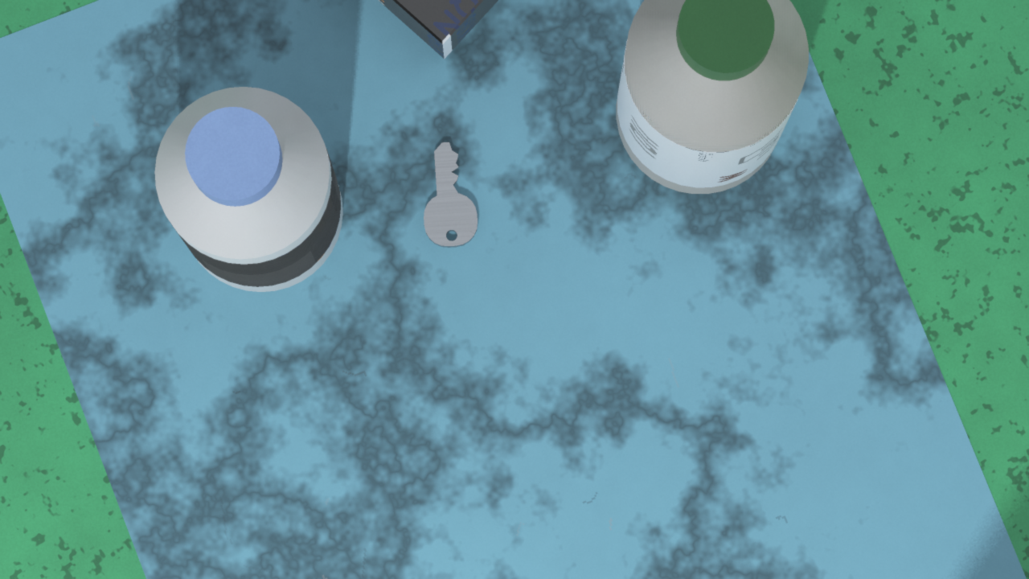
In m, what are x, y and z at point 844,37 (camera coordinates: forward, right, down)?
(1.166, 0.118, -0.090)

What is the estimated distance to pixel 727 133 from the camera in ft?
3.450

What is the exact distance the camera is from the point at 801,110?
3.813 feet

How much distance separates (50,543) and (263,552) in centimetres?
7.5

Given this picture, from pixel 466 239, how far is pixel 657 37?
141 millimetres

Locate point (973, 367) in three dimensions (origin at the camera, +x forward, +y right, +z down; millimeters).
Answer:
(1151, 162, 28)

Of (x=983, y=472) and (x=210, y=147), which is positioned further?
(x=983, y=472)

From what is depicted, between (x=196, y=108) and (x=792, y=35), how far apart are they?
19.6 centimetres

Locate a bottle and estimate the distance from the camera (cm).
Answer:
[250,188], 103.4 cm

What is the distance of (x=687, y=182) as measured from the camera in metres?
1.135

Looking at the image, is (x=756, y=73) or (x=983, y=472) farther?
(x=983, y=472)

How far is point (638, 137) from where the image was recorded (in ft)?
3.644

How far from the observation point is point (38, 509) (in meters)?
1.145

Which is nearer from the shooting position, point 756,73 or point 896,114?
point 756,73

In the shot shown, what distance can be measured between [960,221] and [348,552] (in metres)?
0.246

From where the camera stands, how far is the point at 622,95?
110.4 centimetres

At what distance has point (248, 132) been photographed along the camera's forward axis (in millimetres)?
1036

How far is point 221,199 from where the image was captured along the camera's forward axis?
1.033 meters
